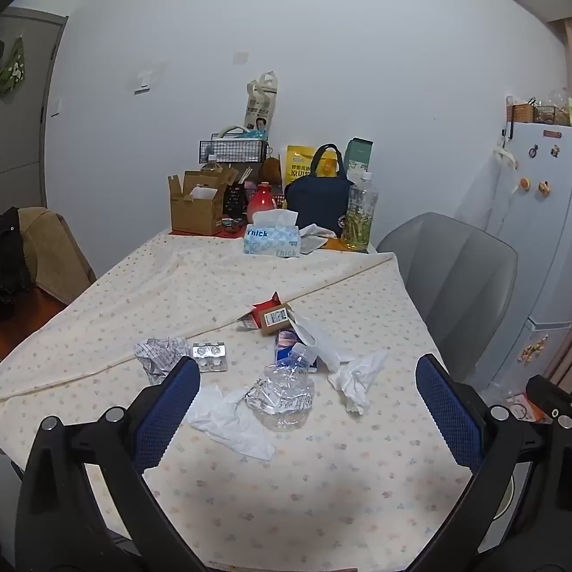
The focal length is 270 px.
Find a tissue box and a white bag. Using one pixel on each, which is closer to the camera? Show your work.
Tissue box: at (276, 241), depth ≈ 64.0 cm
White bag: at (261, 90), depth ≈ 84.0 cm
Compare the depths: 64.0 < 84.0
Answer: tissue box
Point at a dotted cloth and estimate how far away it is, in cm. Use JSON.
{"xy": [351, 491], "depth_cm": 20.3}
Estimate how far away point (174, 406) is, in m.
0.08
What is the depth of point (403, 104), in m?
0.96
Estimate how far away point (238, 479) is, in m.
0.20
